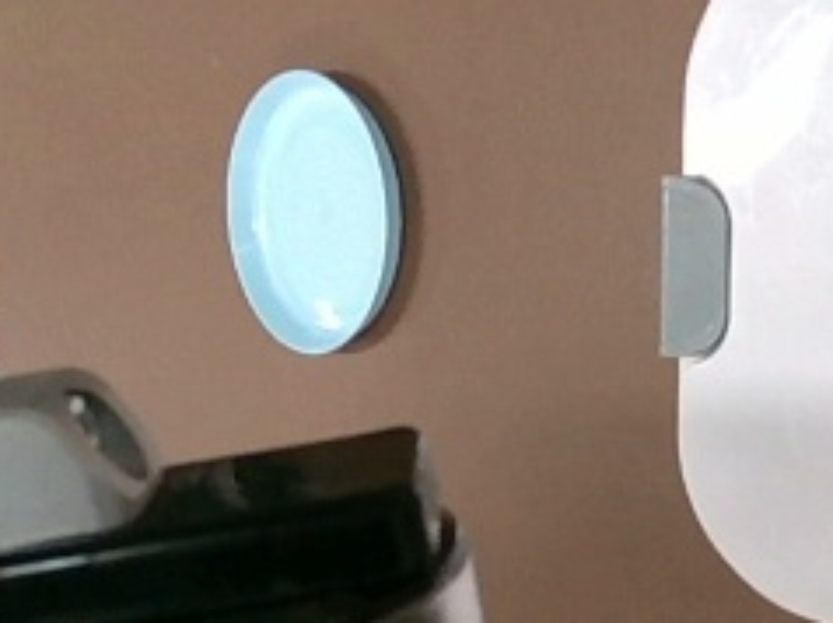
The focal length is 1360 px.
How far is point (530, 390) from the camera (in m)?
0.779
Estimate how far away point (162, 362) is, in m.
1.092
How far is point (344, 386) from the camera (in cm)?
91.2
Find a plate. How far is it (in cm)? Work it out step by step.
Position in the image: (316, 218)
Endpoints: (315, 75), (315, 351)
Span in the image = 351 − 75 = 276 px
Actual span ≈ 18.0 cm
Distance from the camera = focal length × actual span ÷ span in the image = 1360 × 18.0 ÷ 276 = 88.7 cm
